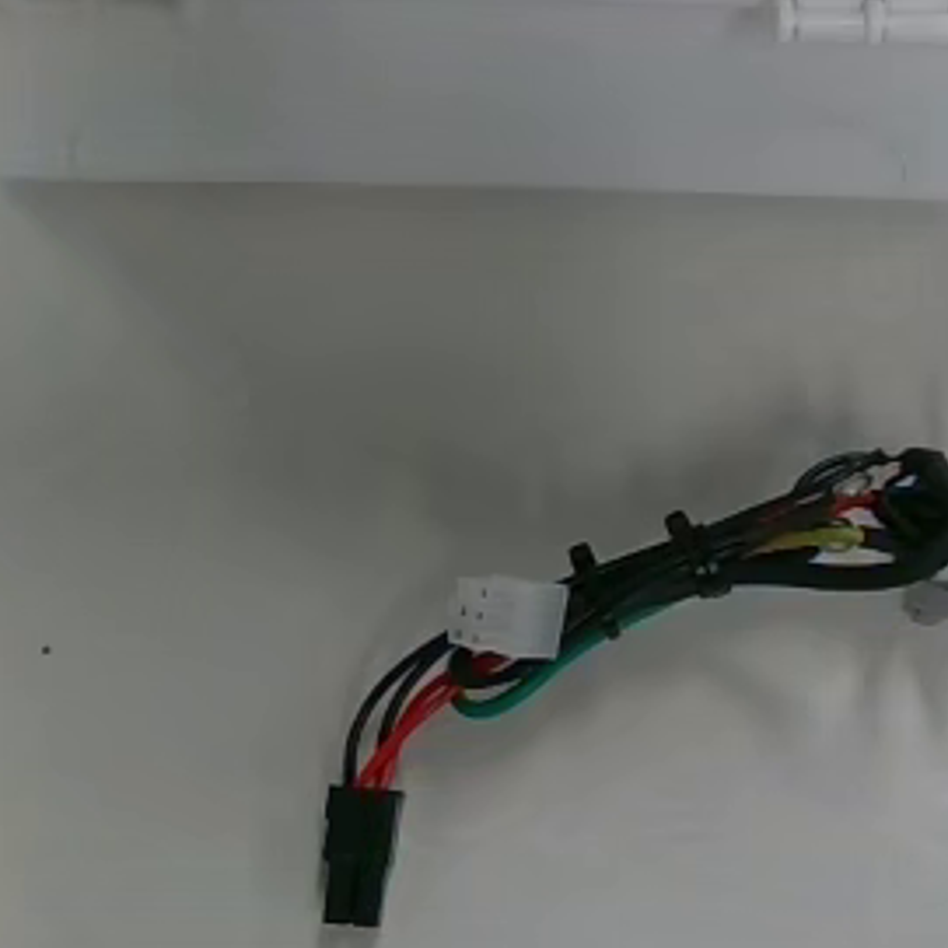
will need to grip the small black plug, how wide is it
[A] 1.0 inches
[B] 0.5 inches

B

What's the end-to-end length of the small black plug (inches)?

1.0 inches

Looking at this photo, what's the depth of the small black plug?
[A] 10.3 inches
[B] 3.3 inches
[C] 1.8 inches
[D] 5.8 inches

A

